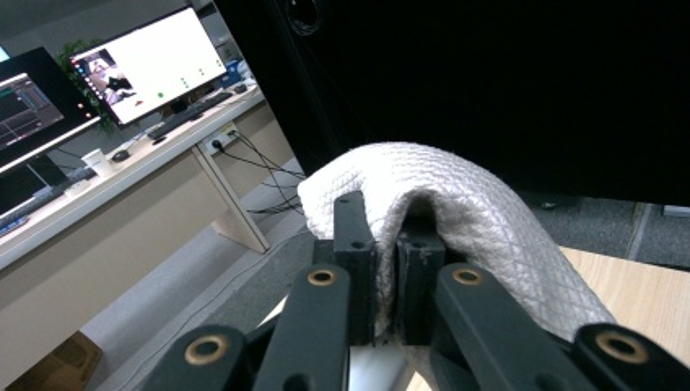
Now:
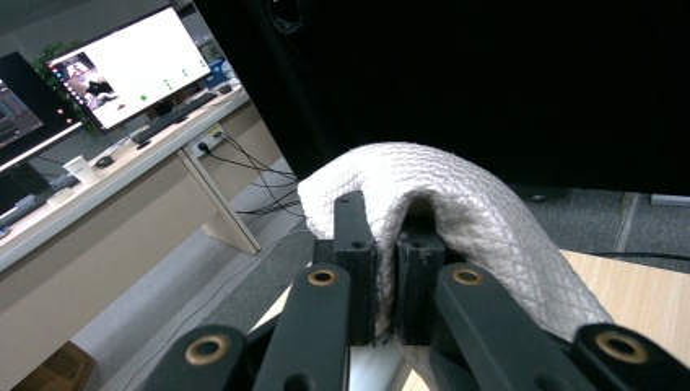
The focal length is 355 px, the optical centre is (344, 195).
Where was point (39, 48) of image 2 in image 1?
[60, 45]
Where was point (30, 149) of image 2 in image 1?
[49, 141]
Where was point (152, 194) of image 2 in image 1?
[165, 189]
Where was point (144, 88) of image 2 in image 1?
[161, 85]
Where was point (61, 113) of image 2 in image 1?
[81, 107]
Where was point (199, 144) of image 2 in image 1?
[213, 141]
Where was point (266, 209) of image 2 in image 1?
[275, 209]
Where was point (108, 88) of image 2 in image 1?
[127, 85]
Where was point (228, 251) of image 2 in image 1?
[237, 249]
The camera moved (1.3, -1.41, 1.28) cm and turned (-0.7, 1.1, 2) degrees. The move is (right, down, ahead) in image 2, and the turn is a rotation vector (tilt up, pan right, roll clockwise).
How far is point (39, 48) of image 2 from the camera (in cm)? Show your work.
Match in image 1: (60, 45)
Lens distortion: small
With the camera's turn undone = (60, 45) rotated by (0.7, -1.1, -2) degrees = (42, 48)
Disparity in x = 42 - 39 = 3 px, too small to triangulate
Estimated depth ~ 390.7 cm
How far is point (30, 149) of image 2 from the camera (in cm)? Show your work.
Match in image 1: (49, 141)
Lens distortion: small
With the camera's turn undone = (49, 141) rotated by (0.7, -1.1, -2) degrees = (35, 146)
Disparity in x = 35 - 30 = 5 px, too small to triangulate
Estimated depth ~ 152.2 cm
